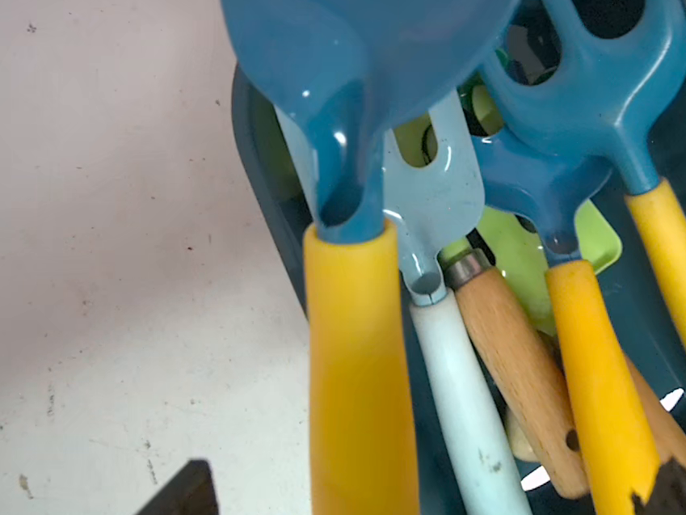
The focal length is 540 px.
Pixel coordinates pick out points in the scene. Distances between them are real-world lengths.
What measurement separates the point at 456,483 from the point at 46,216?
8.33 inches

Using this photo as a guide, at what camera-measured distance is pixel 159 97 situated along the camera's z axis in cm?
26.0

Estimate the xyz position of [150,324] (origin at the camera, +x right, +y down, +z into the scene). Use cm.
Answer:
(-8.3, 2.6, 26.2)

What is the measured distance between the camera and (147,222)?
26.2 centimetres

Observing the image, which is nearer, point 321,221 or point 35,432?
point 321,221

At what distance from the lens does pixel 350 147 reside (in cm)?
9.5

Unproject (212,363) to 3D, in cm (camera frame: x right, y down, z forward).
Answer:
(-5.5, 4.2, 25.8)

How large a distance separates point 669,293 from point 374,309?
15.3 cm

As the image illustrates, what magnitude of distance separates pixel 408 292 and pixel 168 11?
6.66 inches

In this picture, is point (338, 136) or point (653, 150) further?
point (653, 150)

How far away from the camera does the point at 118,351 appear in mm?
265

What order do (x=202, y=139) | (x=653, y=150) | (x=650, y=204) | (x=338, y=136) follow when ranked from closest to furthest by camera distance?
1. (x=338, y=136)
2. (x=650, y=204)
3. (x=653, y=150)
4. (x=202, y=139)

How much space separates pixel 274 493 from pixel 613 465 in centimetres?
14.7

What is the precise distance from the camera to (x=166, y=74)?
0.259 m

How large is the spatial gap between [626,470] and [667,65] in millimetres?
128

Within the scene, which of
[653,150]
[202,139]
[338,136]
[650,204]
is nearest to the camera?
[338,136]

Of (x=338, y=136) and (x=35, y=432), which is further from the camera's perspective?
(x=35, y=432)

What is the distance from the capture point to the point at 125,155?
0.263 meters

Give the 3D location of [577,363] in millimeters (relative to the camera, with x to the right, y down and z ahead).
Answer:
(79, 33, 176)

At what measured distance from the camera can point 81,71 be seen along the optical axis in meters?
0.266

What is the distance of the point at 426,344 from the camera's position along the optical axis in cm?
20.4

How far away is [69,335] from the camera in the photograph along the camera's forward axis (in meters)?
0.269

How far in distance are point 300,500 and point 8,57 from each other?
23.2cm
